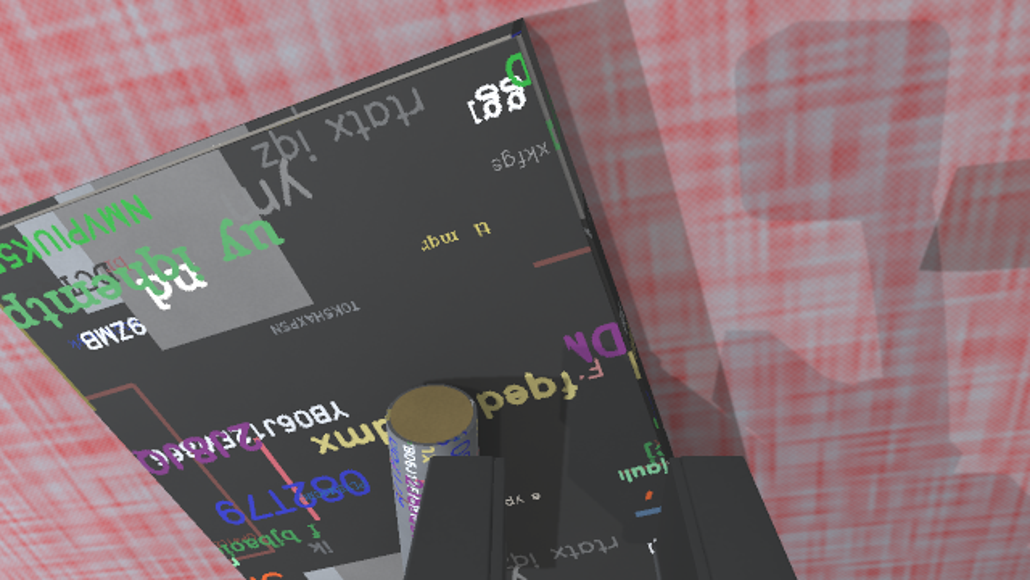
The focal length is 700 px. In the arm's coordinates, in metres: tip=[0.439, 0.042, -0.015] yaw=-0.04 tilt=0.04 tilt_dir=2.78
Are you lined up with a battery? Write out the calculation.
Battery: pixel (420, 437)
Going straight down, the gripper lands at: (571, 303)
Offset right in the image ≈ -0.032 m
Offset up in the image ≈ -0.023 m
Image right, in the arm's axes = (cos(yaw), sin(yaw)) = (cos(-0.04), sin(-0.04)) = (0.999, -0.040)
Image up, in the arm's axes = (-sin(yaw), cos(yaw)) = (0.040, 0.999)
Move = offset right × image right + offset up × image up = -0.032 × (0.999, -0.040) + (-0.023) × (0.040, 0.999) = (-0.033, -0.022) m
Goal = tip + move = (0.439, 0.042) + (-0.033, -0.022) = (0.406, 0.020) m
Distance to move = √((-0.033)² + (-0.022)²) = 0.040 m
Lined up (within 0.02 m)? 0.040 ≥ 0.02, so no
